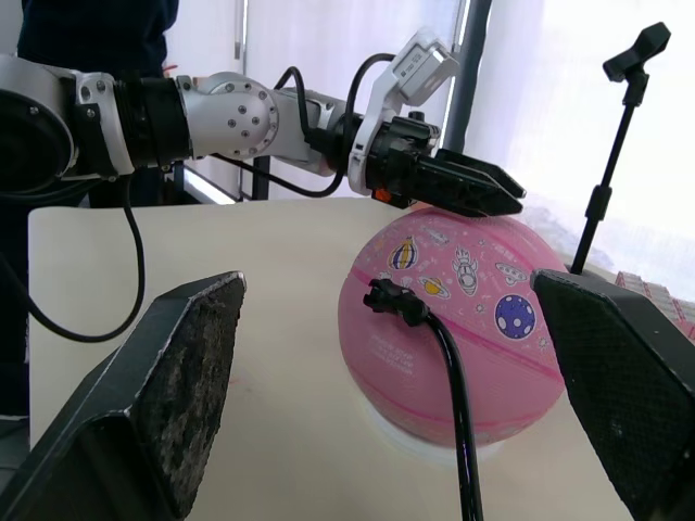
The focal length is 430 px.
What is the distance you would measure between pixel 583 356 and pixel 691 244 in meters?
0.824

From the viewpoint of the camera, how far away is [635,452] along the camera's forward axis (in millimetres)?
67

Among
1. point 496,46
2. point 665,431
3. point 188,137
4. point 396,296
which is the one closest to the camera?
point 665,431

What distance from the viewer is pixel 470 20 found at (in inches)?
38.03

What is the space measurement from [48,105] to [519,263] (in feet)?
0.942

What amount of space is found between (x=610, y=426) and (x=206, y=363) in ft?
0.236

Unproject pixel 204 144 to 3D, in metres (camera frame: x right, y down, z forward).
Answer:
(-0.099, -0.079, 0.302)

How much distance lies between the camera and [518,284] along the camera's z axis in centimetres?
24.8

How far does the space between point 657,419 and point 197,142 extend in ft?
0.977

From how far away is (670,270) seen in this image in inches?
28.90

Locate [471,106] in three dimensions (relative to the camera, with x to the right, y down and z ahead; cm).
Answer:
(31.2, -36.8, 104.6)

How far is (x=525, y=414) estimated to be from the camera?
25.1cm

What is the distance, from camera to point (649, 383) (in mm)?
64

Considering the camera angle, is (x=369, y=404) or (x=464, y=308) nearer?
(x=464, y=308)

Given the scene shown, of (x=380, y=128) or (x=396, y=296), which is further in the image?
(x=380, y=128)

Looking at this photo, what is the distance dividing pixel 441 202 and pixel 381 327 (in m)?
0.089

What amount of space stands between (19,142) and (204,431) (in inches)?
9.73

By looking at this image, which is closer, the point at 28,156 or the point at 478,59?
the point at 28,156

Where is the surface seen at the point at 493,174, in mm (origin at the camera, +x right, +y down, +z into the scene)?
(100, -55, 287)

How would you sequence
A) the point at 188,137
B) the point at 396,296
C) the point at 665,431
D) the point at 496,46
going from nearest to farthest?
the point at 665,431, the point at 396,296, the point at 188,137, the point at 496,46

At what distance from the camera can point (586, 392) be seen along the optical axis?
81 millimetres

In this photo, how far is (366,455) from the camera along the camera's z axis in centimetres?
30.1

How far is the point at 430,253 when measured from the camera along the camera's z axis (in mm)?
260
